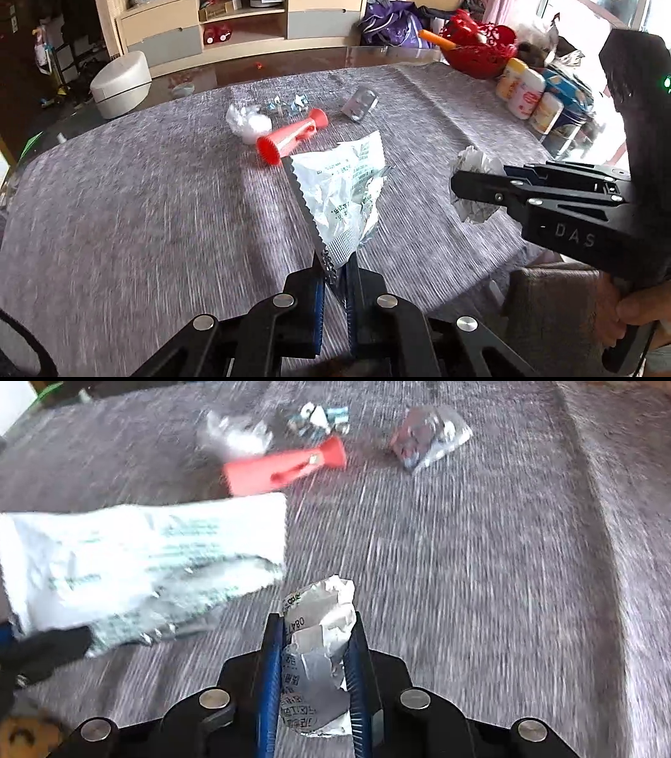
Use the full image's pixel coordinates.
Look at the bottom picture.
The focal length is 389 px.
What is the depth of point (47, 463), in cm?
43.3
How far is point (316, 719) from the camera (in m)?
0.111
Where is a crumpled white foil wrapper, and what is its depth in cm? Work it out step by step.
Position in the image: (317, 654)
Edges: (282, 656), (342, 656)
Span in the image = 342 − 282 = 60 px
True span ≈ 1.6 cm
Distance = focal length × true span / span in the image = 389 × 1.6 / 60 = 10.4 cm
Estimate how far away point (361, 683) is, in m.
0.086
